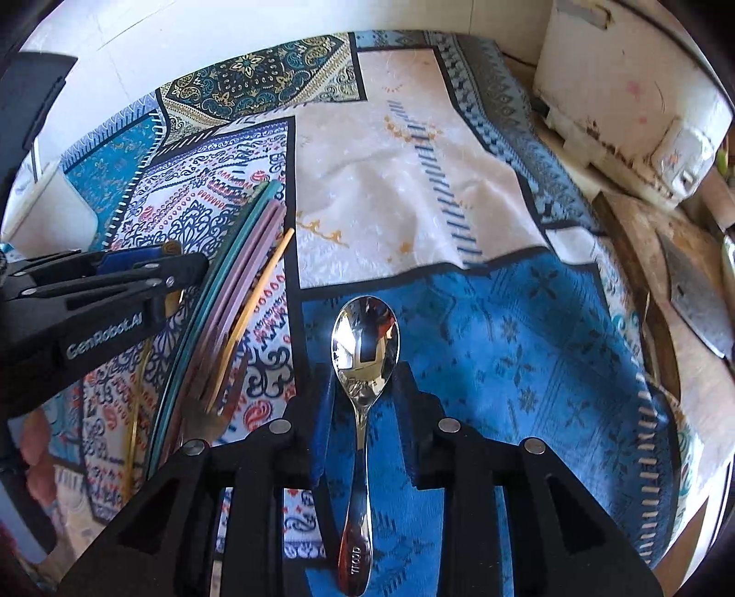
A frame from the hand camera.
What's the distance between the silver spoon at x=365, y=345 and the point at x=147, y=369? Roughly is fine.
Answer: The distance is about 5 in.
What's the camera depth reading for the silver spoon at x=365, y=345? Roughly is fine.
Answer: About 5 in.
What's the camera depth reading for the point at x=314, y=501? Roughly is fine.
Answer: The camera is 4 in from the point at x=314, y=501.
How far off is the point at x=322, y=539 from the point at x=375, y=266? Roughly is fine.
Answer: Roughly 6 in in a straight line.
